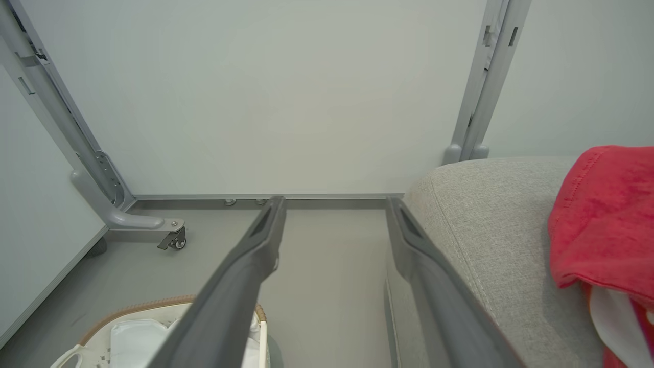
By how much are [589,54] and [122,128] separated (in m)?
1.098

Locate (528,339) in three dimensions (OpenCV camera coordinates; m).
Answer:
(0.151, 0.117, 0.181)

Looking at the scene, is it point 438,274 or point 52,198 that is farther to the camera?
point 52,198

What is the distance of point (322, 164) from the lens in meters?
0.680

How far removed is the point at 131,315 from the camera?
403mm

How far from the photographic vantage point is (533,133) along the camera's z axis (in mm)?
599

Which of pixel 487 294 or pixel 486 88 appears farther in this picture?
pixel 486 88

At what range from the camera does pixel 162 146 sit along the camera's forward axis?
2.184ft

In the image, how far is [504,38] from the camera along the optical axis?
49.2 cm

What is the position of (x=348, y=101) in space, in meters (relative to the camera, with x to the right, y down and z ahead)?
(0.050, -0.188, 0.579)

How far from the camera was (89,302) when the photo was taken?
1.873 feet

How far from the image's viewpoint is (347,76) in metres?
0.546

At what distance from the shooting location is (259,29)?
49.9 centimetres

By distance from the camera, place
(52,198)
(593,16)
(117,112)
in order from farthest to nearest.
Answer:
(117,112), (52,198), (593,16)

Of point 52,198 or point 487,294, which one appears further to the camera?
point 52,198

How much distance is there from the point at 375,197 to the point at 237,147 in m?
0.411

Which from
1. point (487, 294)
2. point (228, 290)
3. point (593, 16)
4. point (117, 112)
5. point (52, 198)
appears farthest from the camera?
point (117, 112)

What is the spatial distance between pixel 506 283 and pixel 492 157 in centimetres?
53.0

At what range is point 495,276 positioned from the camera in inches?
8.82

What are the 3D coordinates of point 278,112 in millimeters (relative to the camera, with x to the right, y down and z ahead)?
(-115, -168, 601)

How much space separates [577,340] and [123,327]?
0.579m

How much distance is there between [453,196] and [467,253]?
0.088 meters

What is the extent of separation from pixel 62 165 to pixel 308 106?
0.582 metres
